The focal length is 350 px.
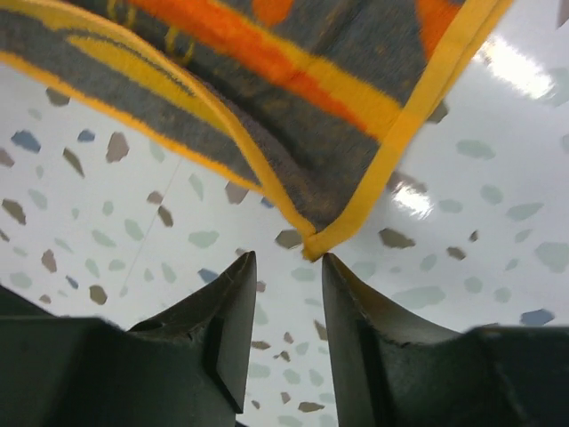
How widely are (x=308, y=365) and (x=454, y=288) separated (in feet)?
0.368

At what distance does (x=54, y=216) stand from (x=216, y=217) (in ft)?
0.376

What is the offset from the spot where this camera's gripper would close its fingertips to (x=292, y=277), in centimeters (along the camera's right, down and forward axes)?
(0.2, 1.7, 6.0)

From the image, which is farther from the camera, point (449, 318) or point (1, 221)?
point (1, 221)

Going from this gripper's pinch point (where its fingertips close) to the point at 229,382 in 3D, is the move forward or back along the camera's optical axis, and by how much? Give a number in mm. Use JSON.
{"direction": "back", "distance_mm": 61}

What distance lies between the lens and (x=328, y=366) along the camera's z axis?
0.781 ft

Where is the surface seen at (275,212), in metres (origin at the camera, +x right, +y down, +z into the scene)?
(-0.009, -0.004, 0.191)

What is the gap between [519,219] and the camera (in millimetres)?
166

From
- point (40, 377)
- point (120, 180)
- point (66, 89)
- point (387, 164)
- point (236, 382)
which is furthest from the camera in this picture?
point (120, 180)

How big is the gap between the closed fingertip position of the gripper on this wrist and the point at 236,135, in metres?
0.060

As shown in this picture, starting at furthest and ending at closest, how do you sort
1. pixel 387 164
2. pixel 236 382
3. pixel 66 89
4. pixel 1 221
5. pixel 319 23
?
1. pixel 1 221
2. pixel 66 89
3. pixel 387 164
4. pixel 319 23
5. pixel 236 382

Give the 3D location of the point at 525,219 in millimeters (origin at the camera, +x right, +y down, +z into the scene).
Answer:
(112, 0, 165)

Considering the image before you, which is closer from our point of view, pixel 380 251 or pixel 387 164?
pixel 387 164

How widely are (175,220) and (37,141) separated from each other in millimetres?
91

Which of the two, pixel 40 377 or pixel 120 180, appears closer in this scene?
pixel 40 377

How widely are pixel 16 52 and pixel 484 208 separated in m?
0.244

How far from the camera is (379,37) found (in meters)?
0.136

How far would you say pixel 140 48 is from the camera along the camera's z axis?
0.152 metres

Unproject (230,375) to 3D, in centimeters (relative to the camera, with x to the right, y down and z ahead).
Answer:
(-1.5, 4.0, 8.8)

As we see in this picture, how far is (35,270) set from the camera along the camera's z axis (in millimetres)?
255

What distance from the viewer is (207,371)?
6.6cm

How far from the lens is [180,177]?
0.193m

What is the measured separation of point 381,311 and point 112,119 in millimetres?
172

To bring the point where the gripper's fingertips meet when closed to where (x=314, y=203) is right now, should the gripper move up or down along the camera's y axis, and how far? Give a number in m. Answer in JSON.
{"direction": "up", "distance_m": 0.026}

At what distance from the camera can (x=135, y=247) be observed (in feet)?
0.734

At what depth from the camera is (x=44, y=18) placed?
15.9 cm
